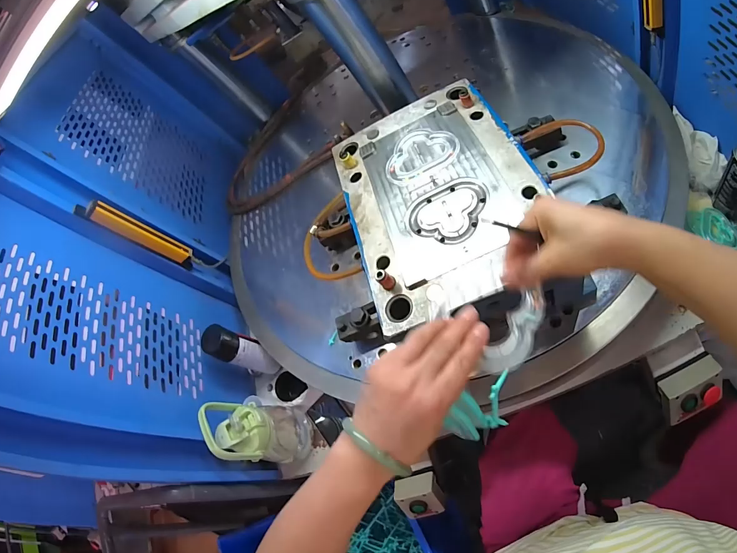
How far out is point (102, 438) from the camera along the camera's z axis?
0.503 m

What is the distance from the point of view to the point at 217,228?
3.319 feet

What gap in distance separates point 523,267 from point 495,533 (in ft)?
1.499

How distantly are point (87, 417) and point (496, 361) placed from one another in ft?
2.097

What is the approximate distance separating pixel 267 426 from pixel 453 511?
71.4cm

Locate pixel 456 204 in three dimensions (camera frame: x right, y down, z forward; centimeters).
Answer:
(10.9, -9.1, 46.5)

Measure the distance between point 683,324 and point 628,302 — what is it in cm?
16.5

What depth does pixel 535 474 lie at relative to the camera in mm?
528

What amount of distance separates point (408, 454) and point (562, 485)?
39.6 cm

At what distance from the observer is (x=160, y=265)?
77.0 cm

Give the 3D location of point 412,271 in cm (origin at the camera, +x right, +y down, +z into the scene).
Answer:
(5.2, -0.7, 45.2)

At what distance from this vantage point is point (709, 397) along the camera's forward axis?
1.442 ft

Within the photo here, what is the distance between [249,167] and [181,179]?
0.672ft

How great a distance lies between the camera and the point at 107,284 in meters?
0.632

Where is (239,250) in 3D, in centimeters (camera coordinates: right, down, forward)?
(-32.6, -7.1, 92.8)

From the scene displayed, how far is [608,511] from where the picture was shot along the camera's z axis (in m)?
0.347

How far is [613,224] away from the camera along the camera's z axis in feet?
0.804

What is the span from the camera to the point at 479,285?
409 mm
